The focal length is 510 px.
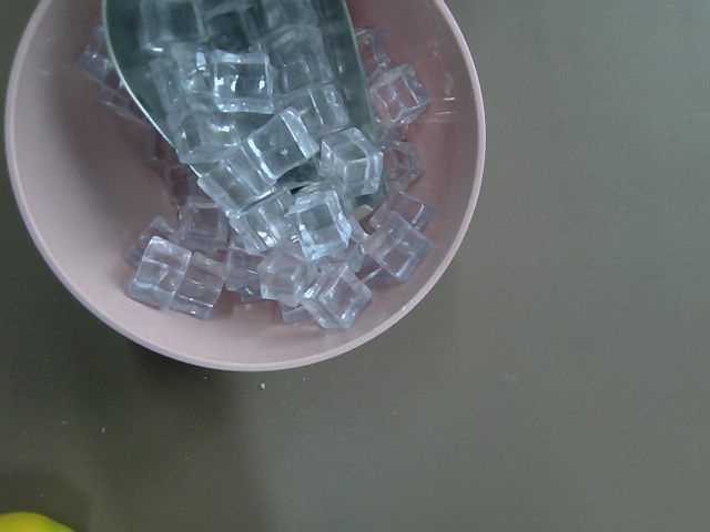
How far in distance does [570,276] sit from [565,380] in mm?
69

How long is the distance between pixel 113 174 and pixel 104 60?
0.06m

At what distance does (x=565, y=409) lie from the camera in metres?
0.34

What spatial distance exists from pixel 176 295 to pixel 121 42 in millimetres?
114

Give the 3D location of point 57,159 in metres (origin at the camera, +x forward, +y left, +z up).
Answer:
(0.230, 0.135, 0.047)

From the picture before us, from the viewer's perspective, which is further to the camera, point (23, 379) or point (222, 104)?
point (23, 379)

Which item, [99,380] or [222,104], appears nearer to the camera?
[222,104]

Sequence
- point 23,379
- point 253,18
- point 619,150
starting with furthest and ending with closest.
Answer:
point 619,150
point 23,379
point 253,18

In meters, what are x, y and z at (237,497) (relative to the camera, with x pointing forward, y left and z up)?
(0.322, 0.074, -0.146)

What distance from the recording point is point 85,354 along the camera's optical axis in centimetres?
31.0

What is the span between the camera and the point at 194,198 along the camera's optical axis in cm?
25.7

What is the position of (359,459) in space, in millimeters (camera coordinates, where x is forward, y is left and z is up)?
(328, -2, -125)

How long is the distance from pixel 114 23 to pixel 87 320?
0.18 meters

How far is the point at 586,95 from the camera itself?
328 millimetres

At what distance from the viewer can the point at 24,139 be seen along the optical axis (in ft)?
0.70

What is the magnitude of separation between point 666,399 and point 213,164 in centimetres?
32.6

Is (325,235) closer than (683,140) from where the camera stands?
Yes

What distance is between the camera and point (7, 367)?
306 mm

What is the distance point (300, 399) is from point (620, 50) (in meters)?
0.30

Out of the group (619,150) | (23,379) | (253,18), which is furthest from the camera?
(619,150)

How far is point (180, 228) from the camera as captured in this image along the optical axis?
0.871ft

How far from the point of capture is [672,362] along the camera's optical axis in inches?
13.53

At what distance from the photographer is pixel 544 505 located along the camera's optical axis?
1.119 ft
